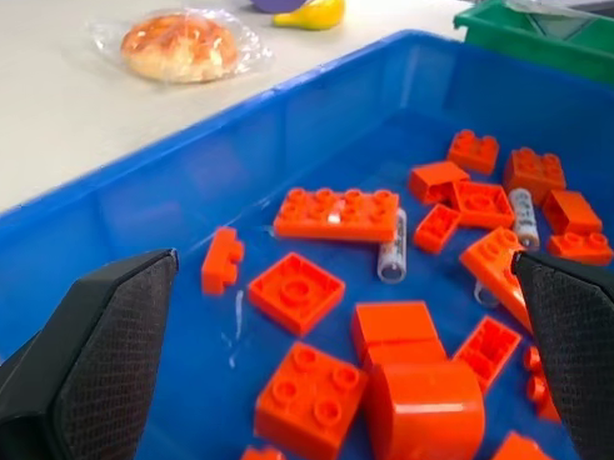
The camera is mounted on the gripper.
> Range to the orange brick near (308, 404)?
Roughly 16.9 cm
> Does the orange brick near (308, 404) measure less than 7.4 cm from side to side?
Yes
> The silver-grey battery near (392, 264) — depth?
Roughly 23.7 cm
